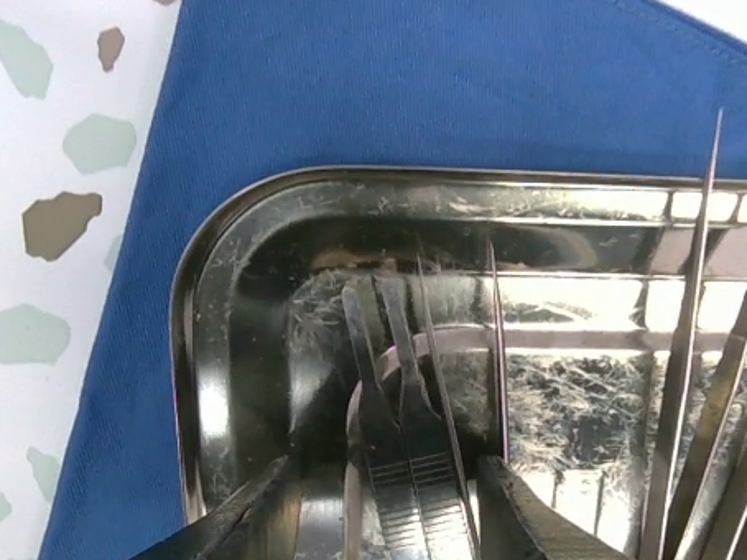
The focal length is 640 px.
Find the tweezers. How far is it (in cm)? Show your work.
Location: (379, 432)
Edges: (378, 514), (418, 505)
Apparent size = √((418 − 378)² + (514 − 505)²) = 41 px
True size ≈ 1.0 cm
Depth = focal length × true size ÷ apparent size = 640 × 1.0 ÷ 41 = 15.6 cm
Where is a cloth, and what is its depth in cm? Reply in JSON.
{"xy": [533, 65], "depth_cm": 13.2}
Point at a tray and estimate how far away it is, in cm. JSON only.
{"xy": [591, 247], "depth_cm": 14.4}
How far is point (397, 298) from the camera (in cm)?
14.6
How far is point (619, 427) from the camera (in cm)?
15.8
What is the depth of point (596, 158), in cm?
13.8
